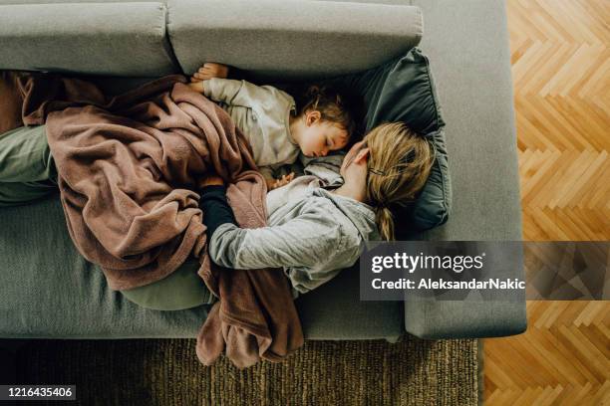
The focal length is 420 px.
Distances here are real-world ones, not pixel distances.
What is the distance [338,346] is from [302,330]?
362 mm

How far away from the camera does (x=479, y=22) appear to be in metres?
1.16

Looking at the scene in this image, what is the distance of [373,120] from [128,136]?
638 mm

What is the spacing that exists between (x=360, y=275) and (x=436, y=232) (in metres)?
0.23

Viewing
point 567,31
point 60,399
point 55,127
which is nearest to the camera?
point 55,127

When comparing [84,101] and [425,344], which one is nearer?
[84,101]

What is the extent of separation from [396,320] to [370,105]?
0.61m

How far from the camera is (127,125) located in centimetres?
112

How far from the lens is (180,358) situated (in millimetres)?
1421

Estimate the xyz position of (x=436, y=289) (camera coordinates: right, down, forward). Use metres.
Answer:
(0.33, 0.22, 1.06)

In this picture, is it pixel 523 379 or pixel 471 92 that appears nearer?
pixel 471 92

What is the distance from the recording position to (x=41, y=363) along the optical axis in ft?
4.62

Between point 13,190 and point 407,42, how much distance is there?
3.50 feet

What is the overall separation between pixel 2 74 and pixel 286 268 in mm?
906

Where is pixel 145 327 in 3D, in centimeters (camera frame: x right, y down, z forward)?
(-43, 34, 112)

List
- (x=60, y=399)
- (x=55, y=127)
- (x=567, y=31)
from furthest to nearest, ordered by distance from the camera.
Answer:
(x=567, y=31) → (x=60, y=399) → (x=55, y=127)

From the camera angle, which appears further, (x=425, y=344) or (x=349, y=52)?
(x=425, y=344)

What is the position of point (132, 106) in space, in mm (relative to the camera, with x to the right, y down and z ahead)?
(-477, -265, 1158)

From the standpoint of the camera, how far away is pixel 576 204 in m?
1.63

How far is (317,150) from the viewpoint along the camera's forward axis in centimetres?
116

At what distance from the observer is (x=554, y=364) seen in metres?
1.56

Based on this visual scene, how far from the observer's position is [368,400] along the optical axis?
4.79 ft

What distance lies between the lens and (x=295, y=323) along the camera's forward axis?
112 cm
